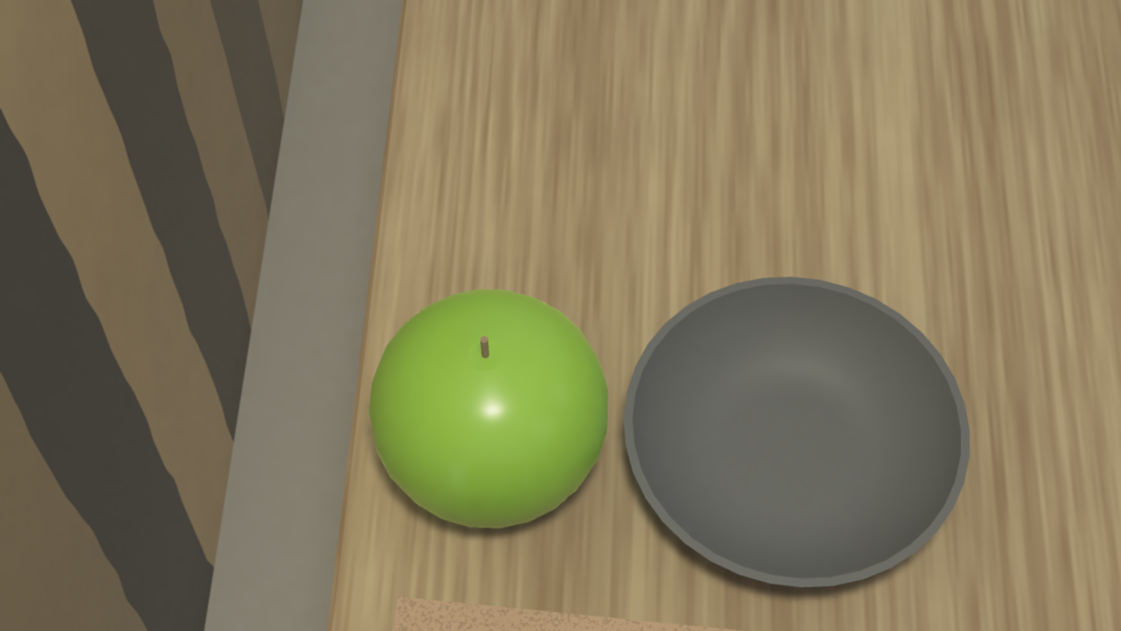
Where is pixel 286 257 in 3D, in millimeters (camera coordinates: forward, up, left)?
(1475, 49, 234)

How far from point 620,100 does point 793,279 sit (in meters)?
0.121

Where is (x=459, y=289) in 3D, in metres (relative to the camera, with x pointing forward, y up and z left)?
(0.653, 0.010, 0.038)

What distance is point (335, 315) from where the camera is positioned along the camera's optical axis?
4.746ft

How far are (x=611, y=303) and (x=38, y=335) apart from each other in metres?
0.376

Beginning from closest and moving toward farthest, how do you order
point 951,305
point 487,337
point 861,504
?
point 487,337 < point 861,504 < point 951,305

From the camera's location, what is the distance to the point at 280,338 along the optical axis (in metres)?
1.436

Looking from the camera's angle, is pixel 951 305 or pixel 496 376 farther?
pixel 951 305

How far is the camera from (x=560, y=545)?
60.1 centimetres

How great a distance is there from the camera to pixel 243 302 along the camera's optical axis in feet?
4.595

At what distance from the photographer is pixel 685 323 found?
2.019 ft

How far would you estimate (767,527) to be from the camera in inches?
23.63

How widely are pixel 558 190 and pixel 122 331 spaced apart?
46.2 centimetres

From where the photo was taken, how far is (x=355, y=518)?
606mm

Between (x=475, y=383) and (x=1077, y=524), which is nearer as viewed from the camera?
(x=475, y=383)

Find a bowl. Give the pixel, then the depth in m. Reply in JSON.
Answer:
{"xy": [797, 432], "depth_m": 0.619}

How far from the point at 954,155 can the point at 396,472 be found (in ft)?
0.870

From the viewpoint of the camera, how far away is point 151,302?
3.659 ft
